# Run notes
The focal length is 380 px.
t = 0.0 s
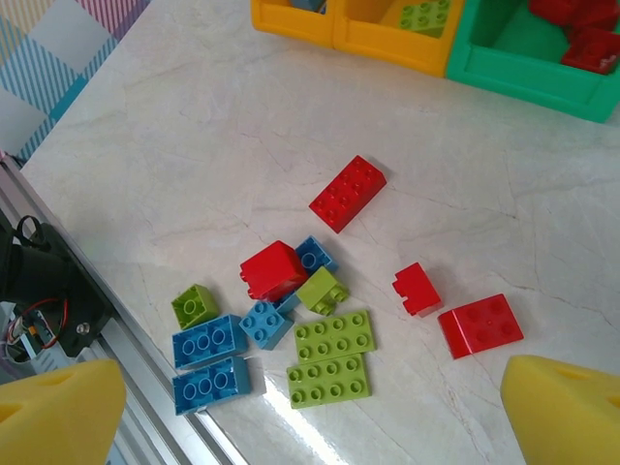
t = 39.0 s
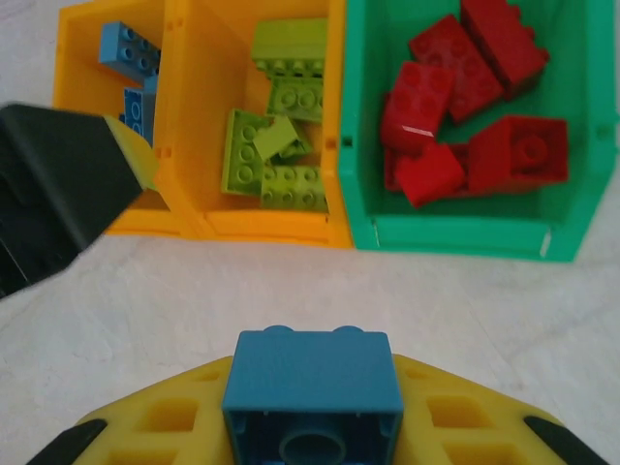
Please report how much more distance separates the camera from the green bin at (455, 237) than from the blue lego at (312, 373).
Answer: 15 cm
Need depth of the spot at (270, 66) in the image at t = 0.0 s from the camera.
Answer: 45 cm
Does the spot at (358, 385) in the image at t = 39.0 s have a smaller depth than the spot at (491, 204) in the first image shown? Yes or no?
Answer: yes
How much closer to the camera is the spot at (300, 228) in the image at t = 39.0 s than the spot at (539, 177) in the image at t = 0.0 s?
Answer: 4 cm
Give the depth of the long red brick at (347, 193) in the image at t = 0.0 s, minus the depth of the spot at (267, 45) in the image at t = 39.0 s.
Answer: 5 cm
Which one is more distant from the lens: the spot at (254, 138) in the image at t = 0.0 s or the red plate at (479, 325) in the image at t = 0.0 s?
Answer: the spot at (254, 138) in the image at t = 0.0 s
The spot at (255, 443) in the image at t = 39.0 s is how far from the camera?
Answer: 7 cm
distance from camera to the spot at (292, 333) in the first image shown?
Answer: 33 cm
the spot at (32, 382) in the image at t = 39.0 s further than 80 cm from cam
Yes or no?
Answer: no
